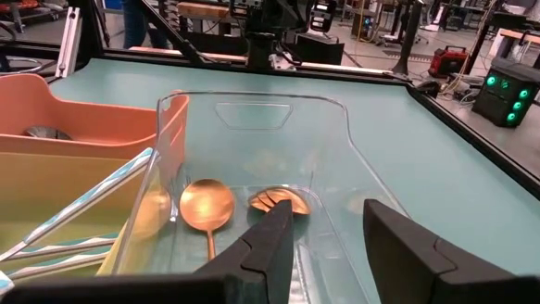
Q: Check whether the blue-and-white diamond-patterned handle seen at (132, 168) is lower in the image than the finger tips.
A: No.
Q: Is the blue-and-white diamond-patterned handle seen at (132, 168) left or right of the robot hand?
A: I'd say left.
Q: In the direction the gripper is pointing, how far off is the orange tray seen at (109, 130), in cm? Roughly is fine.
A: 27 centimeters along the approach axis.
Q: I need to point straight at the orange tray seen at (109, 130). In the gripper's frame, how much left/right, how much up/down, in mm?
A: It's 242 millimeters left and 34 millimeters down.
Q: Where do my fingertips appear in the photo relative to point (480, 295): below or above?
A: The fingertips appear above point (480, 295) in the photo.
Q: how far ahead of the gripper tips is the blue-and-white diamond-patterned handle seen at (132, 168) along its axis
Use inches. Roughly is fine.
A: Estimated 5 inches.
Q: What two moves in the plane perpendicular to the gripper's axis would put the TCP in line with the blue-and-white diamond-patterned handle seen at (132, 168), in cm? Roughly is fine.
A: Shift 14 centimeters left and 3 centimeters down.
